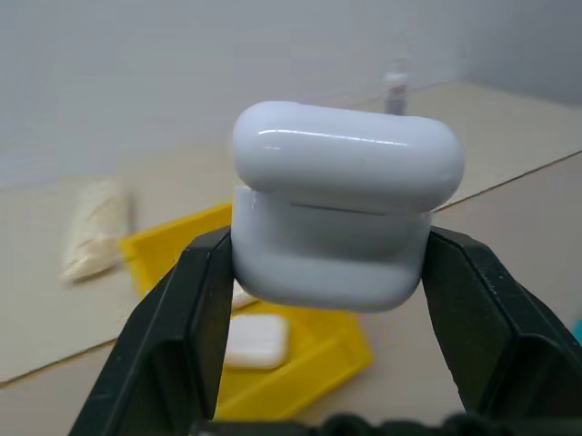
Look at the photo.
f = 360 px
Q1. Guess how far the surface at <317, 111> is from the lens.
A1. 72 millimetres

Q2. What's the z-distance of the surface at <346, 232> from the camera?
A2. 83 millimetres

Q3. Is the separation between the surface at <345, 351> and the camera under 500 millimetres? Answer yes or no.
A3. Yes

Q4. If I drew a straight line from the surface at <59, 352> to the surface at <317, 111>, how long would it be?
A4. 309 millimetres

